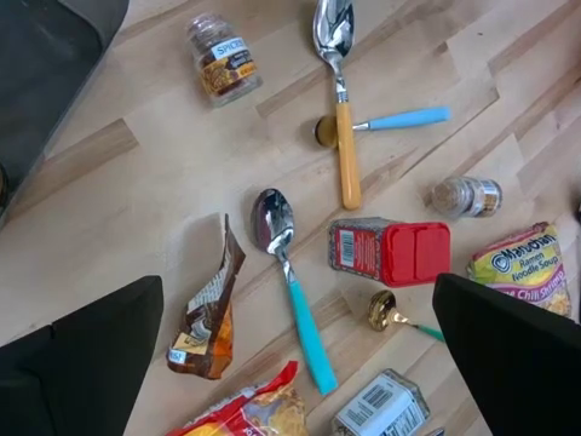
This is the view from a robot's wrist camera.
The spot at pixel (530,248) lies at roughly 43.6 cm from the camera.
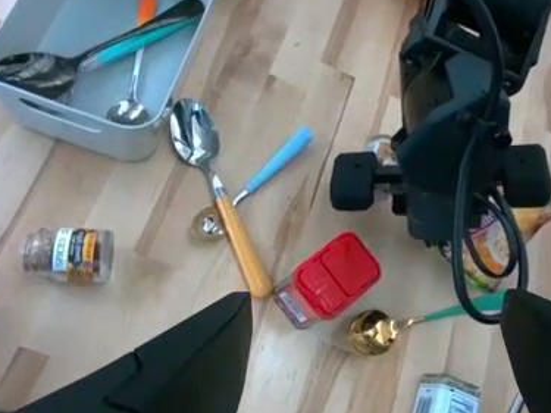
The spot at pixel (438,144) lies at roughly 28.2 cm from the camera.
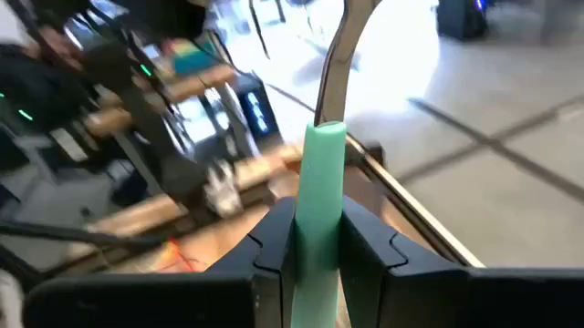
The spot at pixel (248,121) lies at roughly 228.0 cm from the camera.
